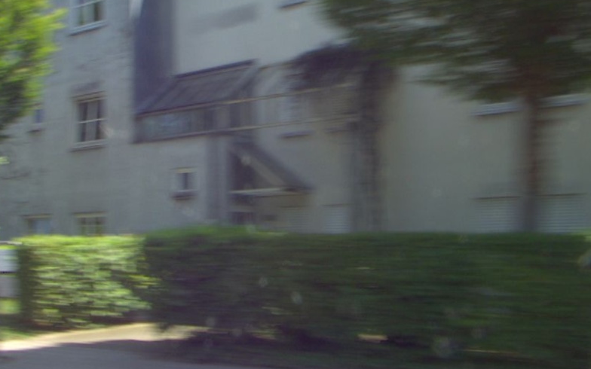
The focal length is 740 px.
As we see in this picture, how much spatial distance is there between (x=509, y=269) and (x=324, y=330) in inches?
81.5

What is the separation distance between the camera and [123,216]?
17081 millimetres

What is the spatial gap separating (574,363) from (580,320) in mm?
431

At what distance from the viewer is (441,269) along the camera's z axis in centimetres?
802

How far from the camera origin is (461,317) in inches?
317

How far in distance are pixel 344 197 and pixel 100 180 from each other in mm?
5943

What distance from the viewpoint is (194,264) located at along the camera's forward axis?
9.13 meters

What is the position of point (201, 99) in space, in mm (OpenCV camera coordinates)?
(-2070, -1787, 16271)

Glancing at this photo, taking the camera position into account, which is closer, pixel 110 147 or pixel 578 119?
pixel 578 119

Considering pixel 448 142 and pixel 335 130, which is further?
pixel 335 130

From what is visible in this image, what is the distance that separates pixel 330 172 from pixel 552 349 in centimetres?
873

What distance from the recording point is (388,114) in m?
15.5

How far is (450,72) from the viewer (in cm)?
886

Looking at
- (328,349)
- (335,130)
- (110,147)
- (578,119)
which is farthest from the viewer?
(110,147)

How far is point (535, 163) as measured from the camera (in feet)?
29.5

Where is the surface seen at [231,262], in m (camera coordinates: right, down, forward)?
(-0.80, 0.92, 9.07)

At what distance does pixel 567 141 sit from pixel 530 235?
250 inches

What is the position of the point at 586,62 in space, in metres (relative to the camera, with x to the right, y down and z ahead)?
(3.05, -1.22, 8.58)

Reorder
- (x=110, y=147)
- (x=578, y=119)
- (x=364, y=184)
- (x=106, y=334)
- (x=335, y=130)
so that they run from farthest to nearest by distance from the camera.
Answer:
(x=110, y=147), (x=335, y=130), (x=364, y=184), (x=578, y=119), (x=106, y=334)

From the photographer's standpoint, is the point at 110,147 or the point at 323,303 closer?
the point at 323,303

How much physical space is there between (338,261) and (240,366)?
1.78 meters

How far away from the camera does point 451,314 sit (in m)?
7.96

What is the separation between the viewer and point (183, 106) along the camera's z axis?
53.8 feet
